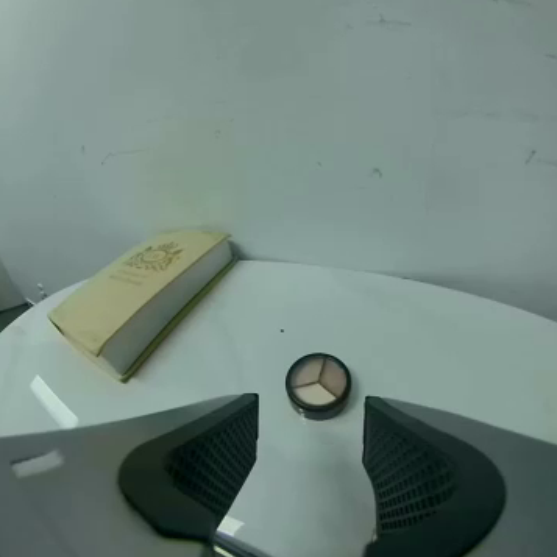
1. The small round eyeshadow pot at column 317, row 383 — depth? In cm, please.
17
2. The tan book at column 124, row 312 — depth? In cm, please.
19
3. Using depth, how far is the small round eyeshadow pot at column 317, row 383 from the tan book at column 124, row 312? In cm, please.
19
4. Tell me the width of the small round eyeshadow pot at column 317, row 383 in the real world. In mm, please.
47
